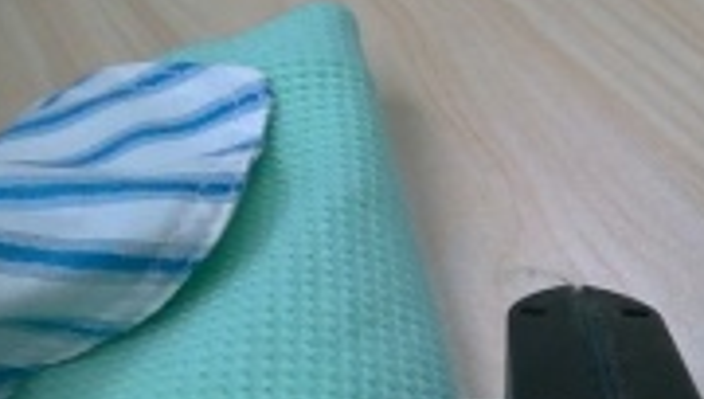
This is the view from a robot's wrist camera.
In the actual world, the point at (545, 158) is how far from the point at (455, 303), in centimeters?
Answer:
About 3.9 centimeters apart.
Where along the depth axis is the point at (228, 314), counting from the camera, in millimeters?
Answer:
About 138 millimeters from the camera.
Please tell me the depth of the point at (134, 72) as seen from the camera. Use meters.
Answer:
Depth: 0.171 meters.
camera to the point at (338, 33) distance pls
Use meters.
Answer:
Somewhere near 0.175 meters.
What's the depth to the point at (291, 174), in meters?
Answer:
It's 0.155 meters away.
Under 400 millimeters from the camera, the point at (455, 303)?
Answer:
yes
